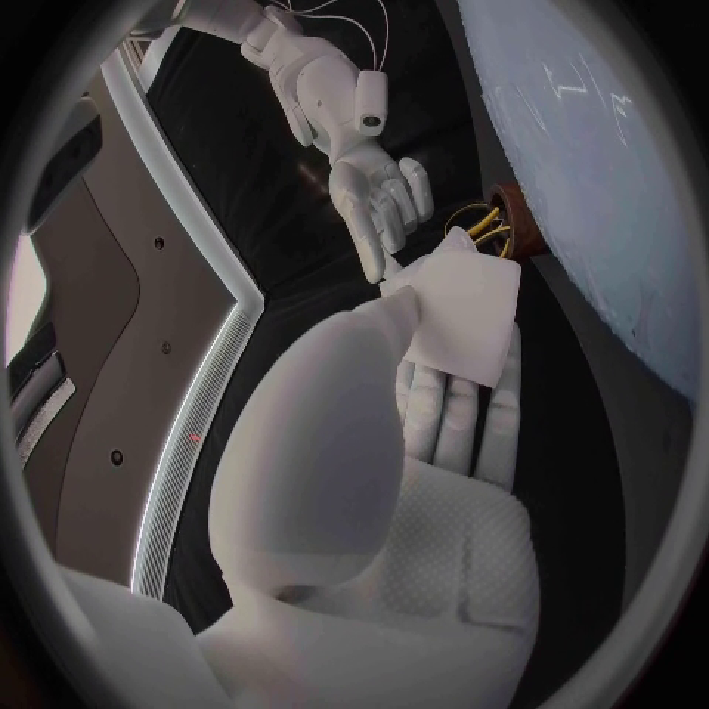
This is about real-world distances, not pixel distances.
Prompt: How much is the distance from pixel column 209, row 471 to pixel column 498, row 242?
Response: 1412 millimetres.

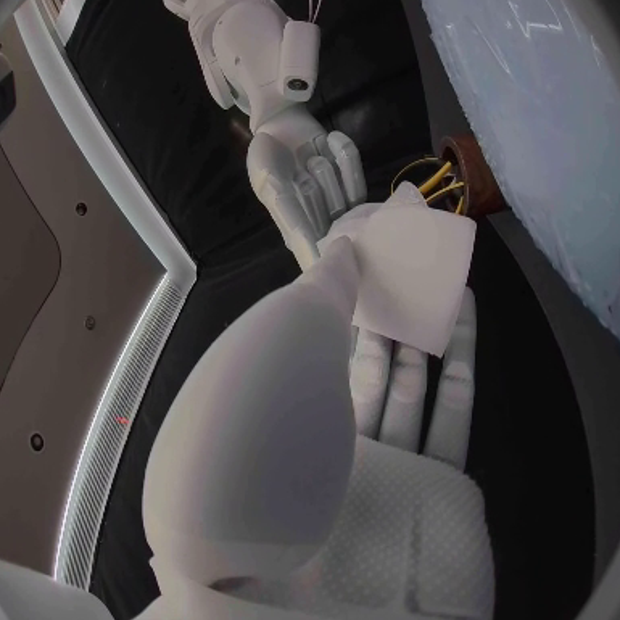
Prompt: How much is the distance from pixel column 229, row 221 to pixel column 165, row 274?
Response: 526 millimetres.

